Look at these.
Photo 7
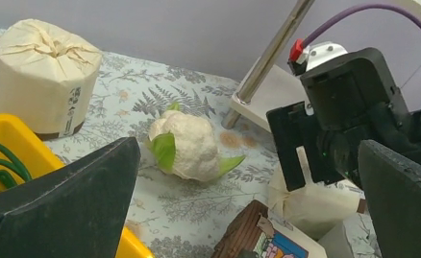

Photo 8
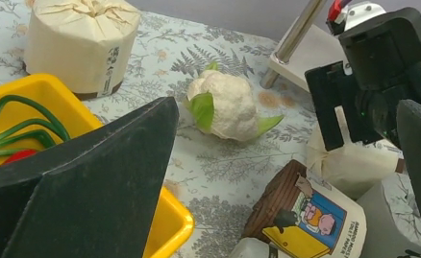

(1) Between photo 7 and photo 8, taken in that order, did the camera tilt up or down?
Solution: Down.
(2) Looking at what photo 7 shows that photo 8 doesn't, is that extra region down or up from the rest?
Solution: Up.
